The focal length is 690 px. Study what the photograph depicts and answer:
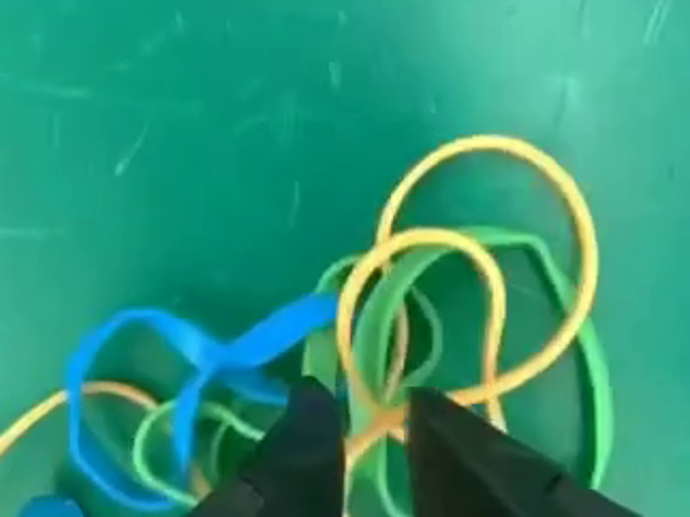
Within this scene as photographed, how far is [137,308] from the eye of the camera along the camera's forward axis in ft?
0.429

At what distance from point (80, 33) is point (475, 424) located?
95 millimetres

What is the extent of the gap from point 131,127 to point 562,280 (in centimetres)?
8.2

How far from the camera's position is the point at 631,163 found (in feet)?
0.396

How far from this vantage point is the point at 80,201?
0.129 metres

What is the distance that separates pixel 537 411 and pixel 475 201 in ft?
0.134

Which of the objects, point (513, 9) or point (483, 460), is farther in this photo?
point (513, 9)

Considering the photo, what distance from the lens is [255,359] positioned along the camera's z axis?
116mm

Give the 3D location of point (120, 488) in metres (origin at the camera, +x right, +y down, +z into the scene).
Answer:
(-0.043, 0.044, 0.130)

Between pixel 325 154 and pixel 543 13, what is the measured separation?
1.68 inches

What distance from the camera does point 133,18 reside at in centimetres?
12.2

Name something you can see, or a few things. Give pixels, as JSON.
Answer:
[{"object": "yellow rubber band", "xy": [381, 426]}]

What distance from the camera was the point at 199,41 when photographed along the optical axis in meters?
0.122

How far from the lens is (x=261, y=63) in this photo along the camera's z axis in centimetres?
12.2

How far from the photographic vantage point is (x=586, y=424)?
5.11 inches

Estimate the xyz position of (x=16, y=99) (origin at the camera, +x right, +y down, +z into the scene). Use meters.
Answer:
(-0.061, -0.029, 0.127)

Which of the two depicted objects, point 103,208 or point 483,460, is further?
point 103,208
